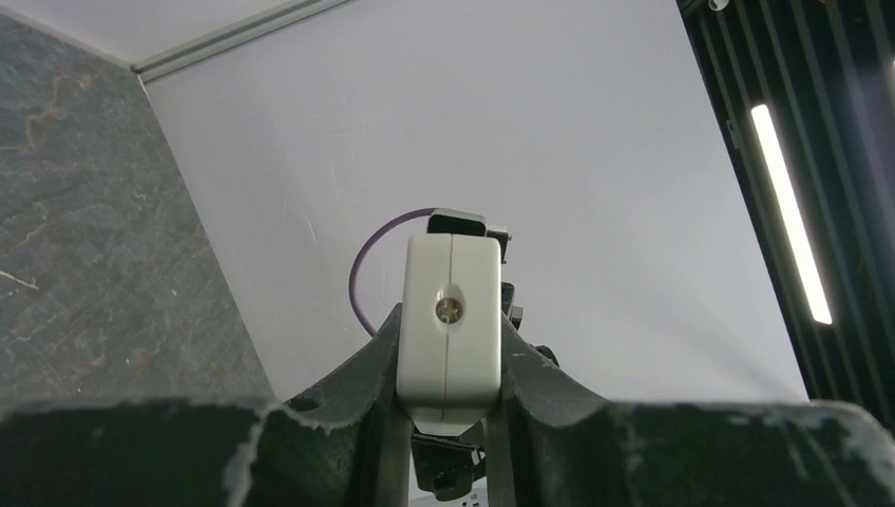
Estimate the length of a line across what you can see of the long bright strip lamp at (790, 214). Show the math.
Real size ~ 113.8 cm
Opposite edges: (758, 106), (823, 322)
Apparent size = sqrt((823 - 758)**2 + (322 - 106)**2) = 226 px
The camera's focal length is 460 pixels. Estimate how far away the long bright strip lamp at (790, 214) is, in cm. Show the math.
Distance from the camera = focal length * real size / apparent size = 460 * 113.8 / 226 = 231.6 cm
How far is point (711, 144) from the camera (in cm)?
82.2
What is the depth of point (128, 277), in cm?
58.0
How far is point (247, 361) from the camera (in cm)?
77.6
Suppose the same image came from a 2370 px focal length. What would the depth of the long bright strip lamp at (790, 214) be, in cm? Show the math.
Distance from the camera = focal length * real size / apparent size = 2370 * 113.8 / 226 = 1193.4 cm
